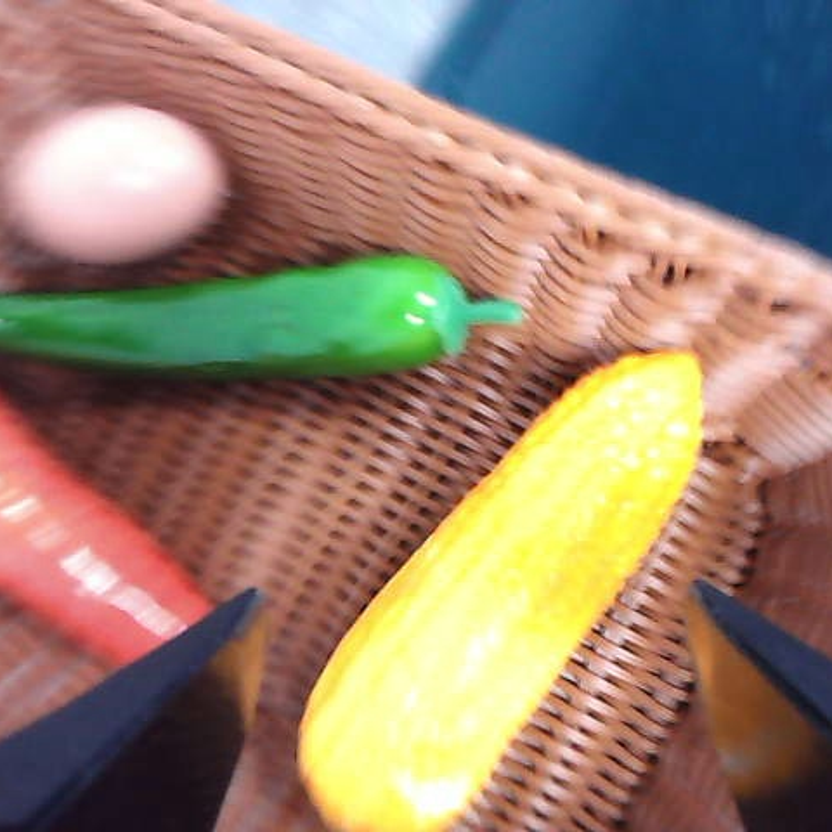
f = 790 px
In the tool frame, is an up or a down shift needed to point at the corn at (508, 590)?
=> Down.
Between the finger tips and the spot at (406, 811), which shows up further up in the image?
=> The finger tips.
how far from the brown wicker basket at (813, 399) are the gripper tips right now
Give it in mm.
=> ~111 mm.
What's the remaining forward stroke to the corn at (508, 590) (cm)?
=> ~5.3 cm.
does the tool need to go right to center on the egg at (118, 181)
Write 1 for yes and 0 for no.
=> 0
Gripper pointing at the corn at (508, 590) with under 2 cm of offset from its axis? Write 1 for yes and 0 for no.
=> 0
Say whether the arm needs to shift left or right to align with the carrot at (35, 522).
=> Left.
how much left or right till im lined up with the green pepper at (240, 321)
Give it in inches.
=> Left 2.7 in.
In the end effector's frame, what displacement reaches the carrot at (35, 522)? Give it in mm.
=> Left 118 mm, down 28 mm and forward 81 mm.
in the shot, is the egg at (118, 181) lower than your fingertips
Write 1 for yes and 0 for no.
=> 0.
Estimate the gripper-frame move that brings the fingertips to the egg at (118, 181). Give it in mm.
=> Left 103 mm, up 55 mm and forward 127 mm.
